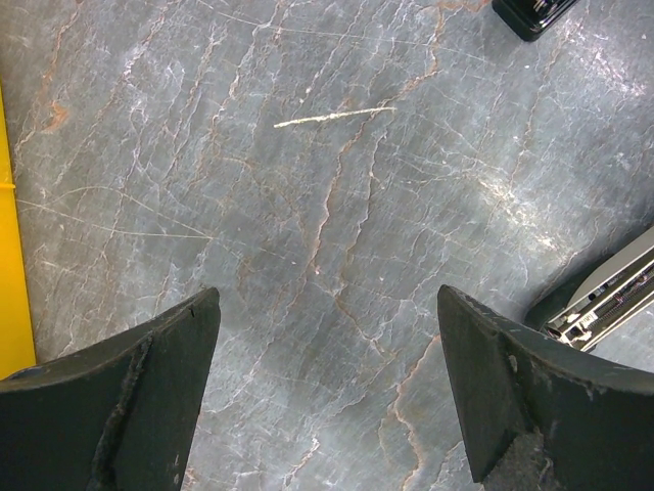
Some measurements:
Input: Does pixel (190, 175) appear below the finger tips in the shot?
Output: No.
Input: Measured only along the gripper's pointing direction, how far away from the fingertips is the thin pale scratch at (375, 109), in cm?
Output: Looks like 12.3 cm.
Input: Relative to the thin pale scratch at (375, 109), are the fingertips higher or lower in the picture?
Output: In the picture, the fingertips appear lower than the thin pale scratch at (375, 109).
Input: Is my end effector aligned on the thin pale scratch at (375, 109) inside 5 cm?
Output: Yes.
